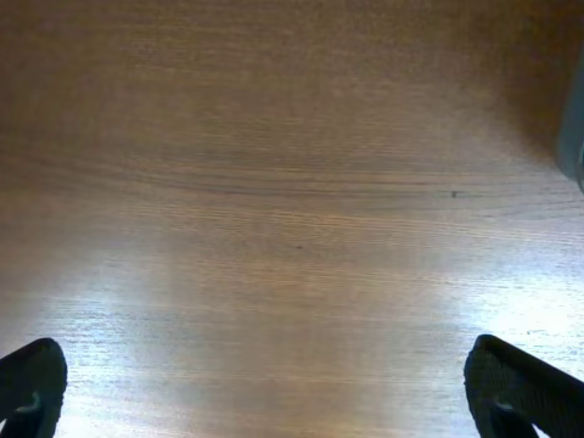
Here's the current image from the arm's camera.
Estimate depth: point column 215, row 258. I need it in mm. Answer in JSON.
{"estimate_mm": 331}
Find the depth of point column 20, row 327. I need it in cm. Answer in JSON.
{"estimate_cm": 35.4}
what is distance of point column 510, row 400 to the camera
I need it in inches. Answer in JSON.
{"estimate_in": 3.3}
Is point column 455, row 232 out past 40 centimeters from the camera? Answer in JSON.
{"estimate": false}
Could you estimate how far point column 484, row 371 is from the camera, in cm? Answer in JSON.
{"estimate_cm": 9.2}
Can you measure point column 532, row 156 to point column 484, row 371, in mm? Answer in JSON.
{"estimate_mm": 265}
